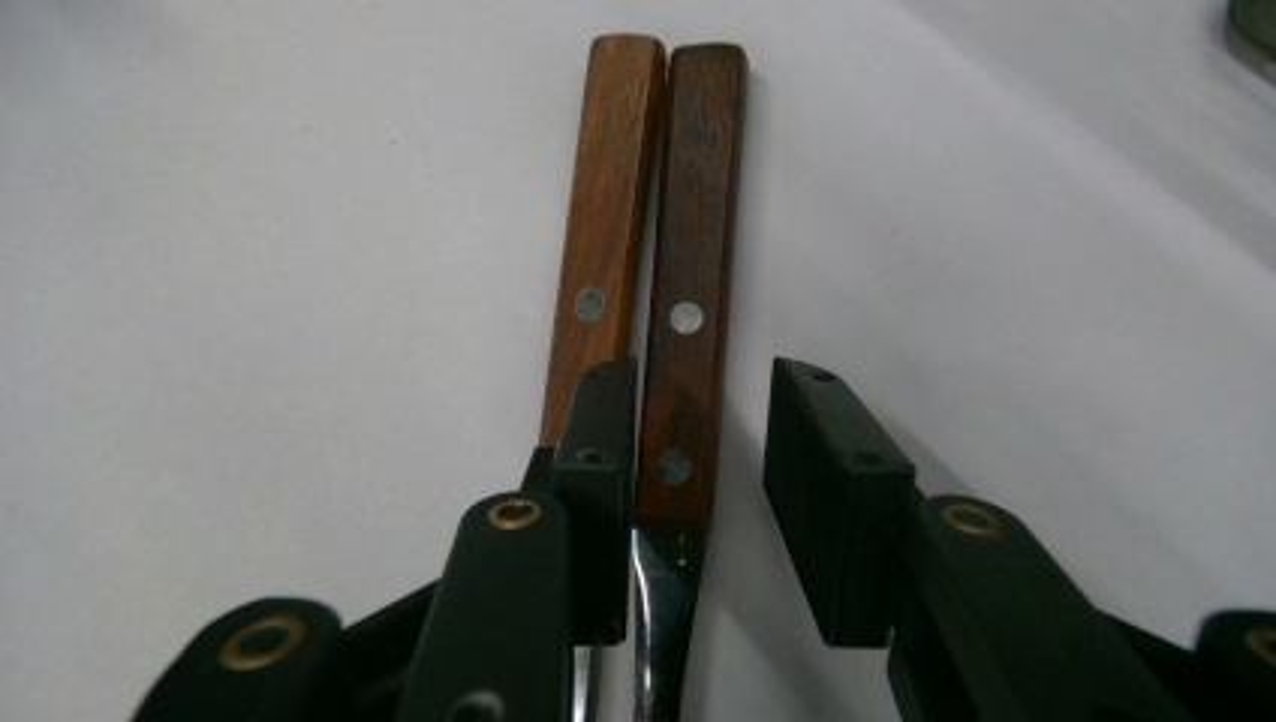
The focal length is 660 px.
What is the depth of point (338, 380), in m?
0.132
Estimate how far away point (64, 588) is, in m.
0.127
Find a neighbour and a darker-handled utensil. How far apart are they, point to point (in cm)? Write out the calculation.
Neighbour: at (603, 227), depth ≈ 12.4 cm
Darker-handled utensil: at (690, 269), depth ≈ 11.9 cm
Gap in the image plane ≈ 1.8 cm
Depth gap = 12.4 − 11.9 = 0.5 cm
Total distance = √(gap in the image plane² + depth gap²) = √(1.8² + 0.5²) = 1.9 cm
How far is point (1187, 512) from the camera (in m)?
0.107
